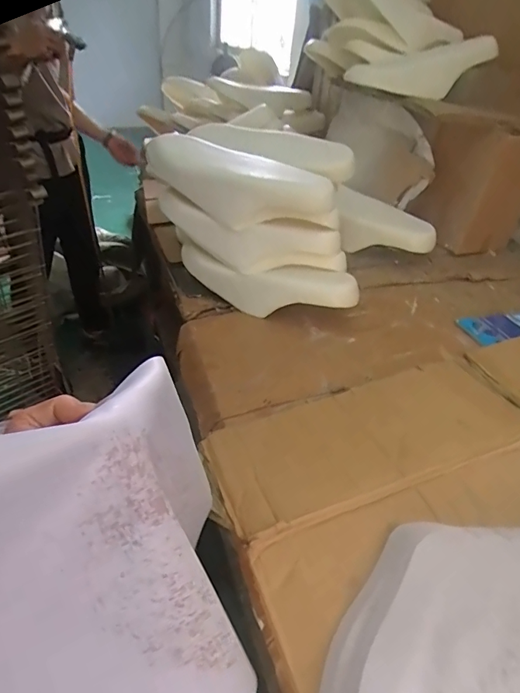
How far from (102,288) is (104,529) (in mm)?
2155

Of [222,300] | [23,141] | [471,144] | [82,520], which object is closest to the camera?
[82,520]

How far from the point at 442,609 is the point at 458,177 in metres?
1.244

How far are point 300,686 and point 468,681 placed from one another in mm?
191

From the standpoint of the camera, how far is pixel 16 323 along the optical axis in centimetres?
108.4

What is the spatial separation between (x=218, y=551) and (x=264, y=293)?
66.5 centimetres

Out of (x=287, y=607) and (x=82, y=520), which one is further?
(x=287, y=607)

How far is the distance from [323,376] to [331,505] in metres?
0.334

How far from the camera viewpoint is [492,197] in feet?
4.425

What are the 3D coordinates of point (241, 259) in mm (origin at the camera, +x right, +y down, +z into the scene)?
(-48, -219, 1116)

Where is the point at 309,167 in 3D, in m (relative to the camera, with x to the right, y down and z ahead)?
(0.142, -0.508, 1.260)

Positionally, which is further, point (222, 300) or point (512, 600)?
point (222, 300)

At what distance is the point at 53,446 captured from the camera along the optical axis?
0.868 ft

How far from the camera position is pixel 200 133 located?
1220 millimetres

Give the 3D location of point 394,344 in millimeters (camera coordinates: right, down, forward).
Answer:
(321, -5, 1064)

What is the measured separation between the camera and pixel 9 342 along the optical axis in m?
1.093

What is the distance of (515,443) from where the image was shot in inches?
29.81

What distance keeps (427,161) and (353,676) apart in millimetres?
1407

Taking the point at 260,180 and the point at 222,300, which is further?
the point at 222,300

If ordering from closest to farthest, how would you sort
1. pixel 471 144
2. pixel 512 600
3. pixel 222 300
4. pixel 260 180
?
pixel 512 600 < pixel 260 180 < pixel 222 300 < pixel 471 144

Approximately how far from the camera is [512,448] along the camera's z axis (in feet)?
2.458

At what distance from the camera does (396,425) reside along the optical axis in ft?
2.585

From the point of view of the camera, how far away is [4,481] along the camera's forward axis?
245 mm
